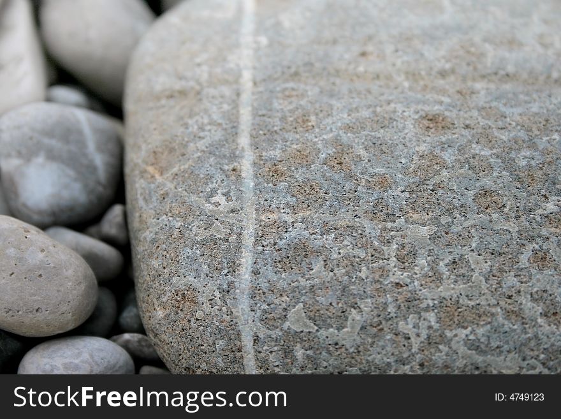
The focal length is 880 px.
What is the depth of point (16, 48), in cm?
40.7
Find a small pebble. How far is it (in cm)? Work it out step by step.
Pixel: (76, 358)
Edges: (23, 358), (130, 356)
Span in pixels = sqrt((130 - 23)^2 + (358 - 356)^2) = 107 px
Physical span: about 3.8 cm
Depth = focal length * physical span / span in pixels = 880 * 3.8 / 107 = 31.3 cm
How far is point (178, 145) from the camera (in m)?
0.347
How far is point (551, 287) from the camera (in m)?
0.298
